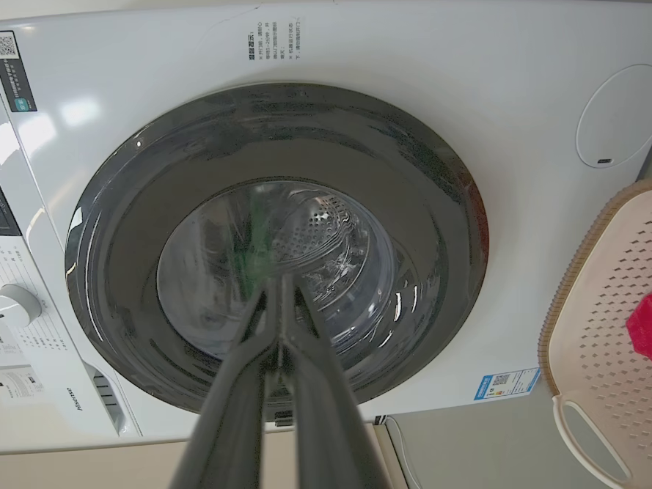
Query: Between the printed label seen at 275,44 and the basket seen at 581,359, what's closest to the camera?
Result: The printed label.
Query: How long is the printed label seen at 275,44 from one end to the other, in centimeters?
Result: ~4.7 centimeters.
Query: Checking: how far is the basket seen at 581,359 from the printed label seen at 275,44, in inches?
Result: ~19.4 inches.
